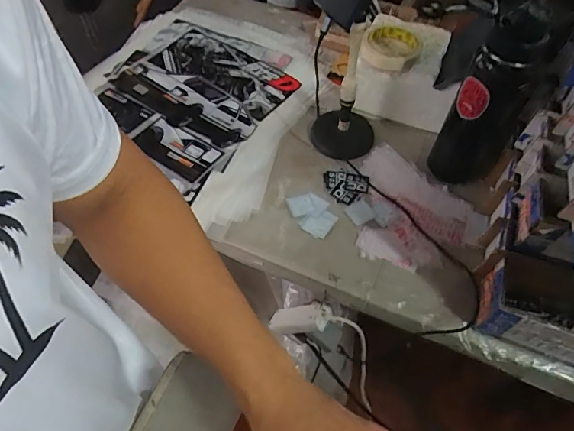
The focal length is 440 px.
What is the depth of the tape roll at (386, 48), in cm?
71.0
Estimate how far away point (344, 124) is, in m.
0.621
